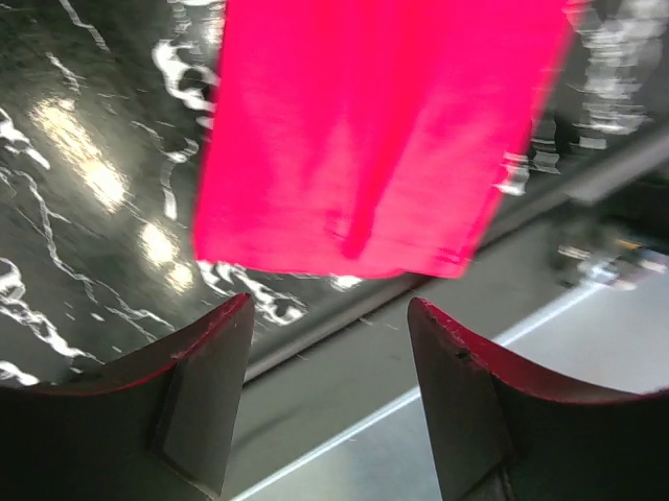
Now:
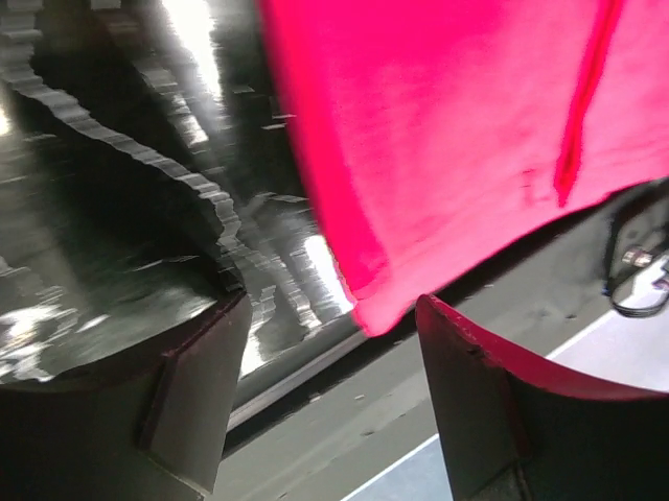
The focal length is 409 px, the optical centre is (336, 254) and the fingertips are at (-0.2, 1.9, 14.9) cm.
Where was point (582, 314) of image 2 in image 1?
[543, 294]
